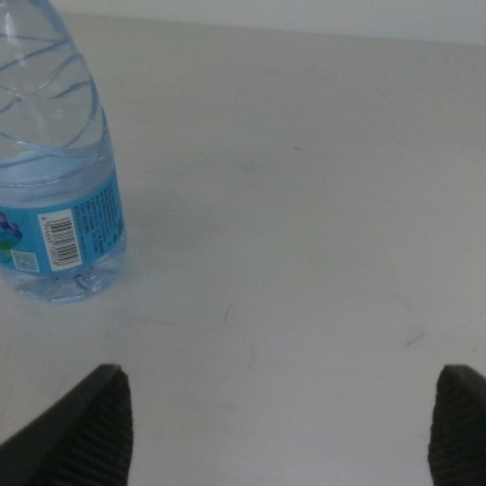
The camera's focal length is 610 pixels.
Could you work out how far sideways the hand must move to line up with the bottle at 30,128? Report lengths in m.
0.09 meters to the left
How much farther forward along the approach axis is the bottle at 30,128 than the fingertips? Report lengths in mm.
139 millimeters
